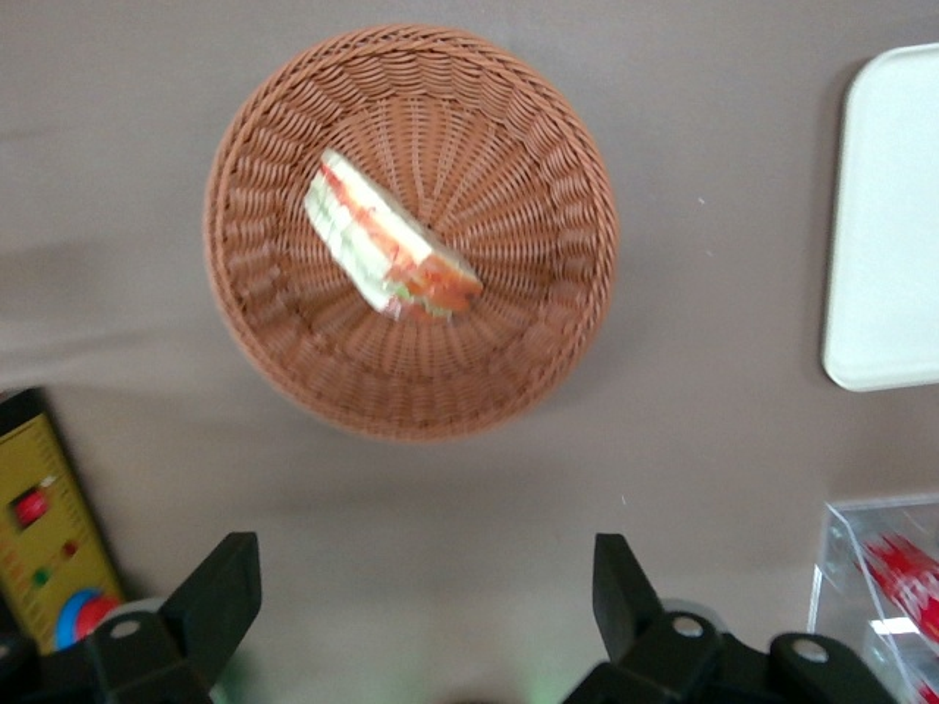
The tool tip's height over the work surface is 0.327 meters.
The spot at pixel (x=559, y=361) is 0.055 meters above the work surface.
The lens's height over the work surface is 0.465 meters.
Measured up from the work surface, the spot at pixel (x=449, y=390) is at 0.028 meters.
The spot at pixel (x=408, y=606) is 0.000 meters above the work surface.
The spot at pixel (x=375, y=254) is 0.117 meters above the work surface.
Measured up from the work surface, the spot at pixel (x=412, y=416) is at 0.047 meters.
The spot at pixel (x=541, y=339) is 0.029 meters above the work surface.
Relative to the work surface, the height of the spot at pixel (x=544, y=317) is 0.022 meters.
